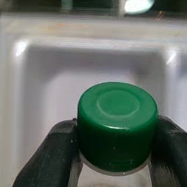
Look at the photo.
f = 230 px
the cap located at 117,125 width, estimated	3 cm
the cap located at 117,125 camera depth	8 cm
